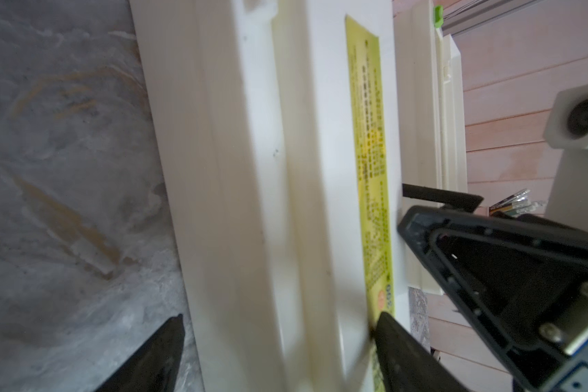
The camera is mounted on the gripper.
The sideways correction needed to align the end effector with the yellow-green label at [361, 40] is 3.1 cm right.
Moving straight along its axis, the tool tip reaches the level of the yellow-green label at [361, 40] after 4.0 cm.
